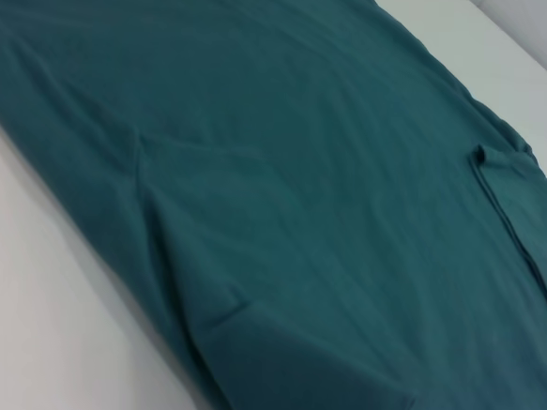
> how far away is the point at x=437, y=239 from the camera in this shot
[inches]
I'd say 15 inches.
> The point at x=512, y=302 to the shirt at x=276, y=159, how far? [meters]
About 0.18 meters apart.
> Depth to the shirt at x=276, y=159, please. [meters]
I'd say 0.37 meters.
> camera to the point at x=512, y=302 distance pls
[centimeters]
The depth is 38 centimeters.
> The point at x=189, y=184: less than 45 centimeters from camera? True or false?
True
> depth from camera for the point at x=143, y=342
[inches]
Maybe 9 inches.
